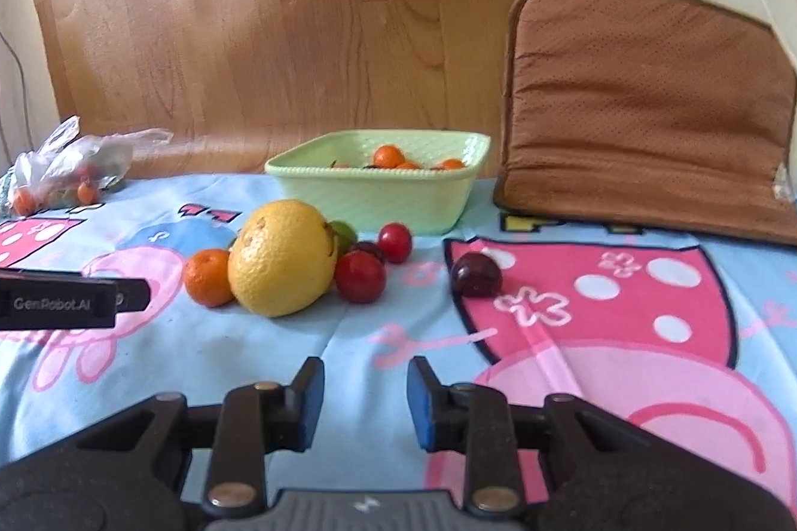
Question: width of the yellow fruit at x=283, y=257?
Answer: 5.8 cm

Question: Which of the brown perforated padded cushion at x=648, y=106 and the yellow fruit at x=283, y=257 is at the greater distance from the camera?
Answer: the brown perforated padded cushion

